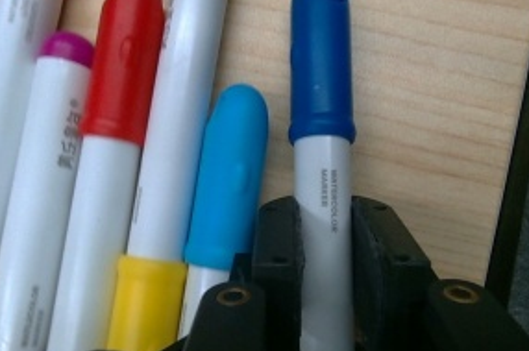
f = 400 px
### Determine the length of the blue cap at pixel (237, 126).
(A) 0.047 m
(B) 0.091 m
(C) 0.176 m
(A)

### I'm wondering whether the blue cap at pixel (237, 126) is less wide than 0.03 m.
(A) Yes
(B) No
(A)

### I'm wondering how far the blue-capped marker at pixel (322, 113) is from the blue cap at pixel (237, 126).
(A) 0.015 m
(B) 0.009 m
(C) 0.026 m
(C)

